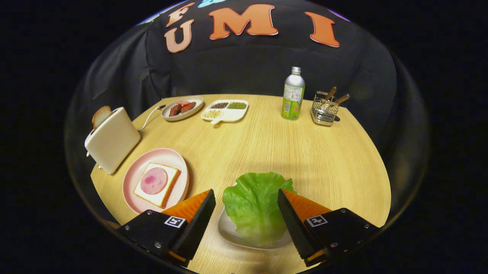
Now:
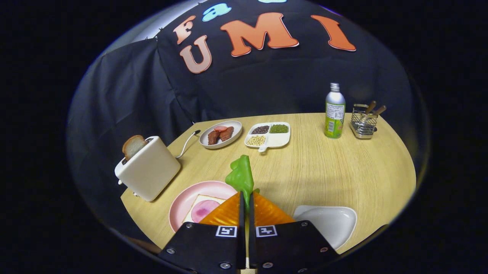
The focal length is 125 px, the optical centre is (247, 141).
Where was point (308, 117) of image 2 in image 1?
[270, 99]
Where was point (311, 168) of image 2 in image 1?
[259, 143]
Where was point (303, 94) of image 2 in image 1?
[270, 79]
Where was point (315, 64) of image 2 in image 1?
[289, 52]
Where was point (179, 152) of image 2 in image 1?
[142, 124]
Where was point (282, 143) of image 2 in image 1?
[236, 118]
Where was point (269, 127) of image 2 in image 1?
[228, 103]
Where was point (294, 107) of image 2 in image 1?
[259, 90]
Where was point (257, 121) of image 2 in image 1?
[219, 99]
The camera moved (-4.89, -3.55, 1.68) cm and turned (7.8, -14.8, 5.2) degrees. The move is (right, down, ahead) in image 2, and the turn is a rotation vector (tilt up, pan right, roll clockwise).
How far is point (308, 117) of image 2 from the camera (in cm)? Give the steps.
Match in image 1: (270, 99)
Lens distortion: too large to triangulate
Depth ≈ 48.9 cm
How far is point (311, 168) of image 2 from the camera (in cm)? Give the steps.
Match in image 1: (259, 143)
Lens distortion: too large to triangulate
Depth ≈ 28.2 cm
